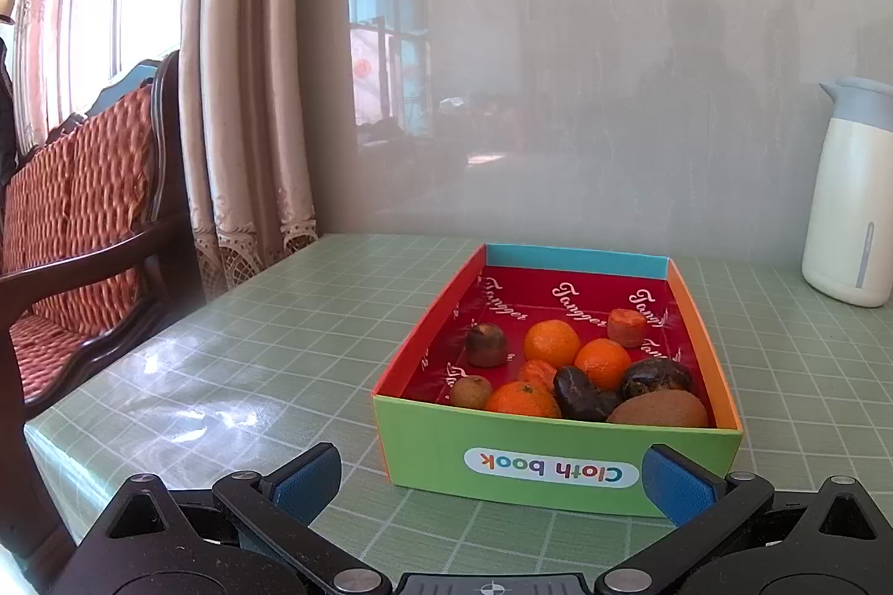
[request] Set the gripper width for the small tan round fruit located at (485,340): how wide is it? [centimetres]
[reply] Around 2.9 centimetres.
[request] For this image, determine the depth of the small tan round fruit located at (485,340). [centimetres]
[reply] Around 31.9 centimetres.
